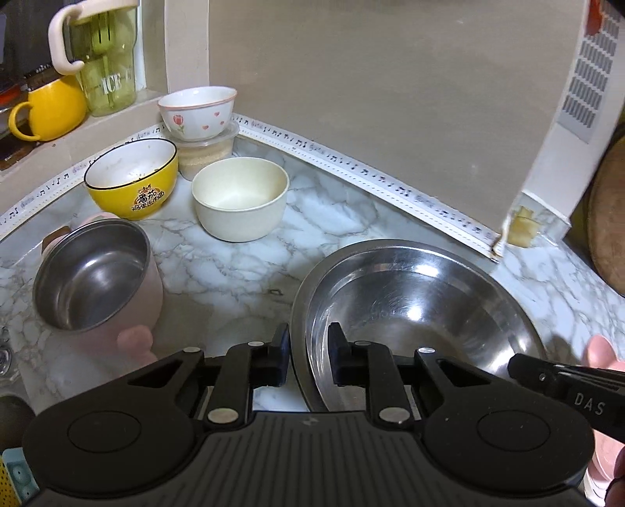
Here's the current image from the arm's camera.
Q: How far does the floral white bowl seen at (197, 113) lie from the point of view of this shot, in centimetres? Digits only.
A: 31.6
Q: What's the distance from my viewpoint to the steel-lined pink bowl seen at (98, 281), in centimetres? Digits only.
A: 24.0
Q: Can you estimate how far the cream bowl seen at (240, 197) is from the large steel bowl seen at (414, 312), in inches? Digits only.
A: 10.6
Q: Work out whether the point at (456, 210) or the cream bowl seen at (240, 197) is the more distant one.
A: cream bowl seen at (240, 197)
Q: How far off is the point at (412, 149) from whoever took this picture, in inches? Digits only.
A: 11.3
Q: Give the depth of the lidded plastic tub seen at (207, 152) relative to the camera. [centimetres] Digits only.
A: 37.5
